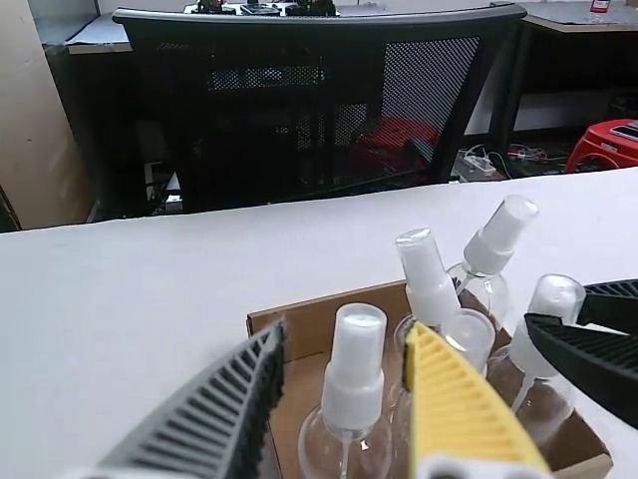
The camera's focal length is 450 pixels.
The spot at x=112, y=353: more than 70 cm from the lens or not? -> no
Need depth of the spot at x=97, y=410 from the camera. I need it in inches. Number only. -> 11.0
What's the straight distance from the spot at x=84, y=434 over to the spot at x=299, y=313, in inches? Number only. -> 5.8
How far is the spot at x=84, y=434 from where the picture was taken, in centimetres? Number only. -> 26.8
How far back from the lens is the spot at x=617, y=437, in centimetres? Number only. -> 27.9
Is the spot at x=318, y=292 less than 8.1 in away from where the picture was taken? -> no
